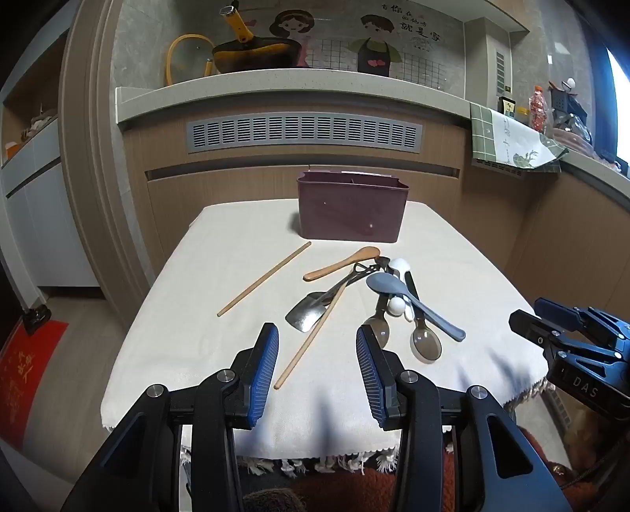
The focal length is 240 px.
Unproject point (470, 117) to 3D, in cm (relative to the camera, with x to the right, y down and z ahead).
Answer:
(43.0, -41.1, 47.3)

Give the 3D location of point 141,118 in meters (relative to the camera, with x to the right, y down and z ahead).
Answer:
(-0.450, -0.382, 0.414)

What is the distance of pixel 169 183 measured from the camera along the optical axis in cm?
52.9

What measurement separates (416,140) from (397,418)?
2.143ft

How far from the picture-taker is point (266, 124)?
48.9 cm

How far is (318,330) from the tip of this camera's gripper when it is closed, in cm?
13.3

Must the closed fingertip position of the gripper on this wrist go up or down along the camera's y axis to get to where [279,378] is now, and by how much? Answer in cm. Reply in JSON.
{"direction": "down", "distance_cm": 6.9}

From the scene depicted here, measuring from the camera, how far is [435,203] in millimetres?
641

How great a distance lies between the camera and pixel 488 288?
1.045 ft

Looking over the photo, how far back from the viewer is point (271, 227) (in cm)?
47.1

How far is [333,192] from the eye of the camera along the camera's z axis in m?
0.378

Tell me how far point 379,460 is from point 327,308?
18.3 centimetres

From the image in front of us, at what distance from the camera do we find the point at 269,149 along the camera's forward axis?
0.524 meters

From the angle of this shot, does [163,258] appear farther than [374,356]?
Yes

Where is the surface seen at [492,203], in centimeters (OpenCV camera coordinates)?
(61.0, -21.8, 65.2)

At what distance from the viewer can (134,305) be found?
1.860ft

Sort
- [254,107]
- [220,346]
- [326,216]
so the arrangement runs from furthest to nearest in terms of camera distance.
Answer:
[254,107], [326,216], [220,346]

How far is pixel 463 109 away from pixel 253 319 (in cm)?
70.3

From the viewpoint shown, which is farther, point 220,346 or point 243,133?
point 243,133

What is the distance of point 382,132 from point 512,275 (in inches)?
32.10

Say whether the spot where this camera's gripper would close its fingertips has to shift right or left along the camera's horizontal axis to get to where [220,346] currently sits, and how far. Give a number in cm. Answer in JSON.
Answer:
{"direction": "left", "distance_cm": 10.0}

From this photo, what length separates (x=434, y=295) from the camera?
30.7 cm

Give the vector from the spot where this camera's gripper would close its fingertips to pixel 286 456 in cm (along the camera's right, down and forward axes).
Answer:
(-2.3, 11.5, 1.7)

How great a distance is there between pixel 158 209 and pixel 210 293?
440 mm

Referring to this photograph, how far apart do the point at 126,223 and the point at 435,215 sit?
2.681ft

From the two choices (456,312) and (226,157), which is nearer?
(456,312)

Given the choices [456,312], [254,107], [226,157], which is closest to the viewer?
[456,312]
